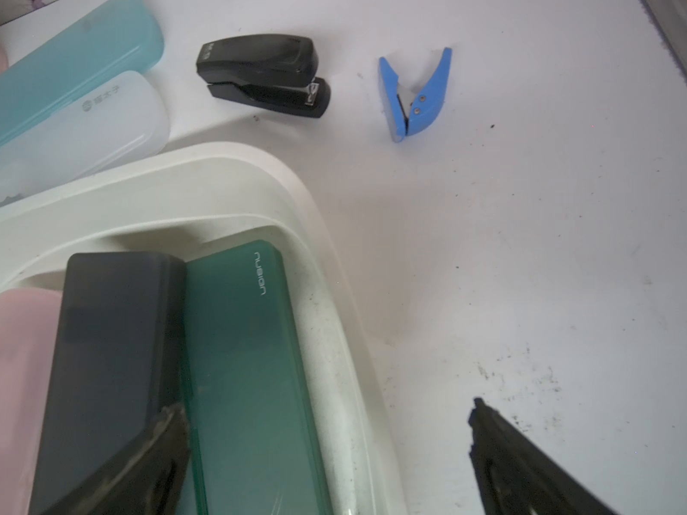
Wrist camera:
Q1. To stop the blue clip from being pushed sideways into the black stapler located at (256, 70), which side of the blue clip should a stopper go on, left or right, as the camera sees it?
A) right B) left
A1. B)

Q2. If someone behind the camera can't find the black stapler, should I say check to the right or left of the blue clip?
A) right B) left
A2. B)

